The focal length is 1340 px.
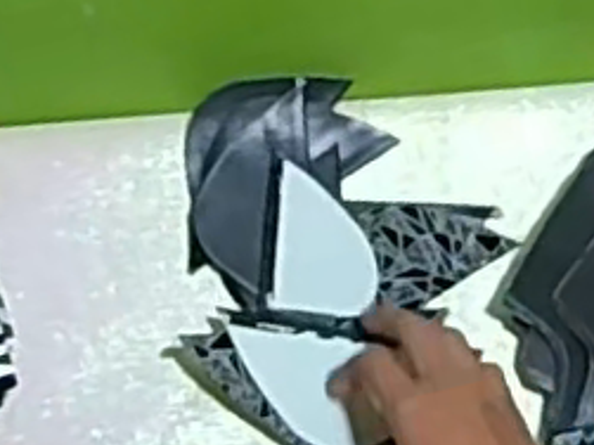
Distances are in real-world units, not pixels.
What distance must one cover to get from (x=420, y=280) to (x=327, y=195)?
7.2cm

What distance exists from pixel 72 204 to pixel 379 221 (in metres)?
0.18

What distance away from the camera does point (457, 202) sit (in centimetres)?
79.5

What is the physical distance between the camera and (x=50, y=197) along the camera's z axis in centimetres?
78.8

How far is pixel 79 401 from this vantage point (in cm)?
74.1

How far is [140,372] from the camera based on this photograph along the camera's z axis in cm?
74.7

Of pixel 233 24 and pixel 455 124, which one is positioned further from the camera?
pixel 455 124

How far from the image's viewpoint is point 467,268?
2.488ft

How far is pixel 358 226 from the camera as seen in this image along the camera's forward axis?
75.9cm

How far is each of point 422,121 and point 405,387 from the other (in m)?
0.21

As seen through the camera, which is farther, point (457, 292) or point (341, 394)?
point (457, 292)

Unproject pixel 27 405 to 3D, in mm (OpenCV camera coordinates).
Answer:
(-147, 100, 739)

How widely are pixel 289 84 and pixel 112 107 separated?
0.10 metres

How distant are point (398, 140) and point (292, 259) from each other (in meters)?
0.10

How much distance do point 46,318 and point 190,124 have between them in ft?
0.47

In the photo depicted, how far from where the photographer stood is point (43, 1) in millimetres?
700

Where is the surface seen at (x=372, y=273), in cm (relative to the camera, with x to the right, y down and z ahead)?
(4.3, 2.9, 75.2)

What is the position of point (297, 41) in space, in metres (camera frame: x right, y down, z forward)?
(0.000, -0.101, 0.747)

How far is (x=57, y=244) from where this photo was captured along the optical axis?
77.8cm

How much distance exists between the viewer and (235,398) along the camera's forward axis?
0.71 meters
